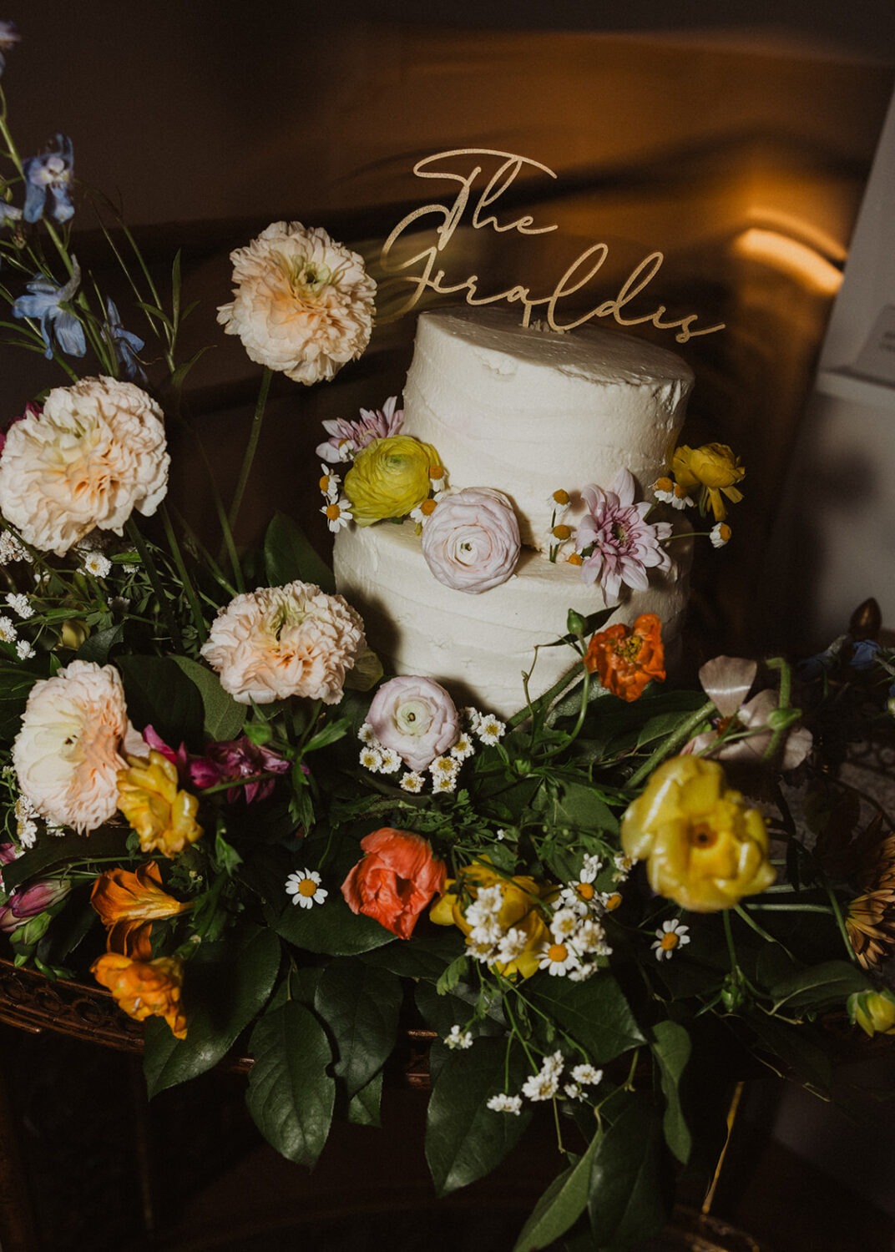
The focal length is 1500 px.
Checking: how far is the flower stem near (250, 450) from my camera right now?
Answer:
Approximately 766 millimetres
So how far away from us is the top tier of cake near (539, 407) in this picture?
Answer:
Approximately 788 millimetres
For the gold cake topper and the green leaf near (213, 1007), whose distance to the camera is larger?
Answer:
The gold cake topper
